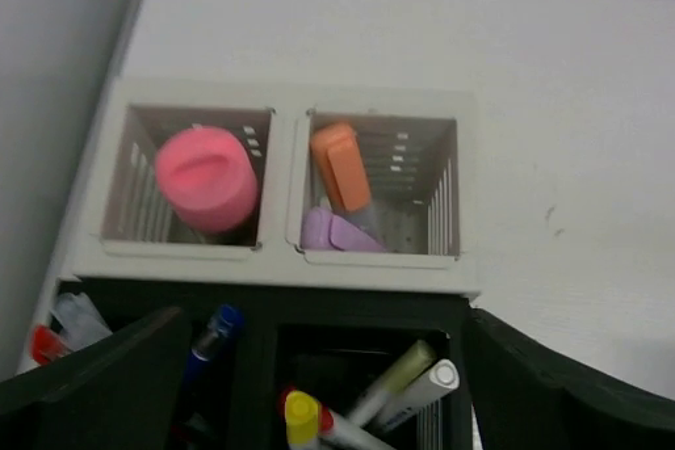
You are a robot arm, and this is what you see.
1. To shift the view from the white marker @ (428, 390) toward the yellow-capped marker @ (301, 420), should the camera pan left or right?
left
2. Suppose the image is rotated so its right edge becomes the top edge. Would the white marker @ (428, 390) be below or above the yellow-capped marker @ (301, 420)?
above
